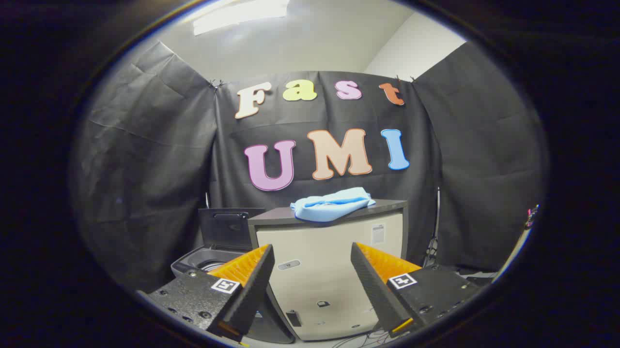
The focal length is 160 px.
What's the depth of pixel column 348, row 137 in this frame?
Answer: 85.1 cm
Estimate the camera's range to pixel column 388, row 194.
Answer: 85.7 cm
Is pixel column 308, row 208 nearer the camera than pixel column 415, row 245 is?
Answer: yes
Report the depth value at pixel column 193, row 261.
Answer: 43.4 cm
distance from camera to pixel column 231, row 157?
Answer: 87.0 cm
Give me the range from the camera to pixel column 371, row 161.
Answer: 85.6 cm
